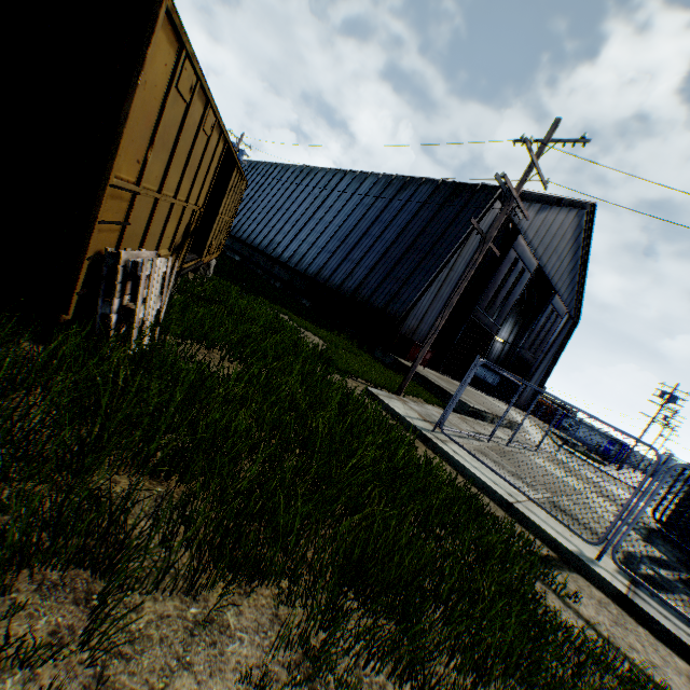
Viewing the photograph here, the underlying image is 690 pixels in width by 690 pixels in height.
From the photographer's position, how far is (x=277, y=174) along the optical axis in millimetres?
37125

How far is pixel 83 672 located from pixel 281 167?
41.5 metres

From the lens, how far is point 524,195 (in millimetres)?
21141

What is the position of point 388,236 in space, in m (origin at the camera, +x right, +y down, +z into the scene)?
(2.82, -7.01, 22.31)

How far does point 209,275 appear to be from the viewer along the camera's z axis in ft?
46.5

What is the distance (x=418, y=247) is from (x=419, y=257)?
0.80 metres

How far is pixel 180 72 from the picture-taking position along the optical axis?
12.9 feet

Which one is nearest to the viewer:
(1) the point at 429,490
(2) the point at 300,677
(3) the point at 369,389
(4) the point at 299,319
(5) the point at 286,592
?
(2) the point at 300,677

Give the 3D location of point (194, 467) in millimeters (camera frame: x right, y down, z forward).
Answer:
(-1219, 992, 2797)

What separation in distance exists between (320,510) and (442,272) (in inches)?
722

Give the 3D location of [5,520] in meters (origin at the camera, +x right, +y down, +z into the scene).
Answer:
(-1.93, 1.00, 1.97)

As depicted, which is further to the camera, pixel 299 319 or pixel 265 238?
pixel 265 238

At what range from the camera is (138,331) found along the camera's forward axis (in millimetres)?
4414

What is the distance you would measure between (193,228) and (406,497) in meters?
7.36

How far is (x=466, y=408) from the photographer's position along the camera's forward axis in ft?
47.3

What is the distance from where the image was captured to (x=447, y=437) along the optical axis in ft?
27.2

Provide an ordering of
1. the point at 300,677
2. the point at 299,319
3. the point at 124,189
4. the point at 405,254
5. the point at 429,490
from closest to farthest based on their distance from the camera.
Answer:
the point at 300,677, the point at 124,189, the point at 429,490, the point at 299,319, the point at 405,254

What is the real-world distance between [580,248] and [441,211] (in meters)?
16.3

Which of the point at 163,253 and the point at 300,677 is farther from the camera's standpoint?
the point at 163,253

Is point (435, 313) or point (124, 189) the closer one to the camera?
point (124, 189)

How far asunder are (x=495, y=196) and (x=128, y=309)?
65.3ft

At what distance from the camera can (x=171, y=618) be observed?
1.94m

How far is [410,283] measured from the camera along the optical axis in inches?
764
